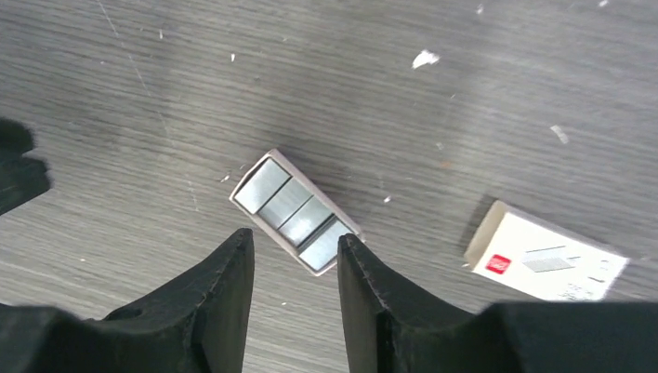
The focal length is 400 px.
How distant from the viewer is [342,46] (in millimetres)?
172

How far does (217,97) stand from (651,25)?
17.7cm

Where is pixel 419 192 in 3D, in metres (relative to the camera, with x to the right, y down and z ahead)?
(0.041, 0.003, 0.187)

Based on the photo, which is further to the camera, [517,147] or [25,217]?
[25,217]

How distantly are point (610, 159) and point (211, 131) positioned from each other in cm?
17.5

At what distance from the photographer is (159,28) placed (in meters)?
0.176

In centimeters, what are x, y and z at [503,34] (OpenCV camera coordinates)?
(7.0, -6.1, 16.6)

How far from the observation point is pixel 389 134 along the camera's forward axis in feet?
0.593

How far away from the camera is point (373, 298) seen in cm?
8.5

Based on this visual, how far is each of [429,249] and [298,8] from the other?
123 mm

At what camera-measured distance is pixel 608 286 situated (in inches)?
6.86

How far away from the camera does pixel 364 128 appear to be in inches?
7.12

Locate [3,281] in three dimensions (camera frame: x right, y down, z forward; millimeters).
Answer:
(-193, 56, 223)

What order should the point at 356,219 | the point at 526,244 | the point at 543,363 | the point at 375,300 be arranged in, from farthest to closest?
the point at 356,219, the point at 526,244, the point at 375,300, the point at 543,363

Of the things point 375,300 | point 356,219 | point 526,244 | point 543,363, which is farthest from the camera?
point 356,219

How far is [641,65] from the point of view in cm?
16.5

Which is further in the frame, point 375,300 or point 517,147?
point 517,147

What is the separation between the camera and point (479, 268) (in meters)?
0.177

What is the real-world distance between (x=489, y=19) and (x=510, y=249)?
0.094m

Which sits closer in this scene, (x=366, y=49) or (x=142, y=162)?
(x=366, y=49)

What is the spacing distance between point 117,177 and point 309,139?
0.332 ft

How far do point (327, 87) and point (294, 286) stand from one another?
10.1 centimetres

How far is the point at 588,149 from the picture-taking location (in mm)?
175
